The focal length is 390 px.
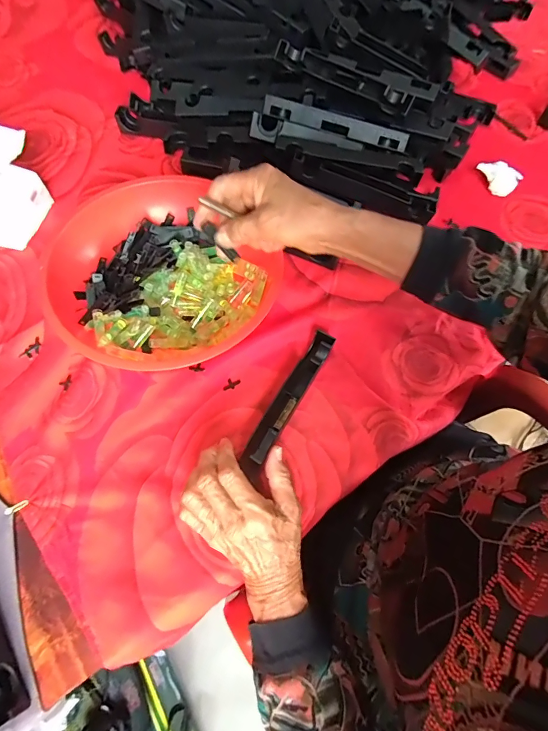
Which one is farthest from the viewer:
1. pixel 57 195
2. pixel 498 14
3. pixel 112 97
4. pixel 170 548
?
pixel 498 14

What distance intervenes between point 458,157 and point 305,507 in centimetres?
53.0

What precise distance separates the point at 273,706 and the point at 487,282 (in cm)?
39.2

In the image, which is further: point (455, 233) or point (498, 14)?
point (498, 14)

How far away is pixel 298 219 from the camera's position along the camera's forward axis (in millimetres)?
330

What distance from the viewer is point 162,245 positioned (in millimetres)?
479

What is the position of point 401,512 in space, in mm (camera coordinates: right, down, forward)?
(124, 142, 381)

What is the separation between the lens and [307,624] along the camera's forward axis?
1.082ft

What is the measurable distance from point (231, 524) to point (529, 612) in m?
0.20

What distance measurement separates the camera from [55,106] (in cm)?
64.4

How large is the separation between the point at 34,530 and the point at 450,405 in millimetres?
486

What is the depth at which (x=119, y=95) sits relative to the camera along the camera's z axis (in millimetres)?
661

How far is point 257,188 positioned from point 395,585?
35.0 centimetres

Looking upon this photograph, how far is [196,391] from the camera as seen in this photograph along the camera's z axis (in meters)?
0.44

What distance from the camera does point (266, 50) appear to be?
594 millimetres

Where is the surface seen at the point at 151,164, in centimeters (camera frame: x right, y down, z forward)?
(-18.4, -30.1, 59.1)

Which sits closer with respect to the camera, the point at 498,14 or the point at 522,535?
the point at 522,535

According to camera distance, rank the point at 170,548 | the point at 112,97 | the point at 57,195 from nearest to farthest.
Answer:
the point at 170,548, the point at 57,195, the point at 112,97

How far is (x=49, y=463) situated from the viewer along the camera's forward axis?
1.319 feet

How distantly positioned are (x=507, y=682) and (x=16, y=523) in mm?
411

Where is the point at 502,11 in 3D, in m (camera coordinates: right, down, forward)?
(0.460, -0.712, 0.791)

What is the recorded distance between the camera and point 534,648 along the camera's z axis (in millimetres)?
193

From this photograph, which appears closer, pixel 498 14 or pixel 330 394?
pixel 330 394
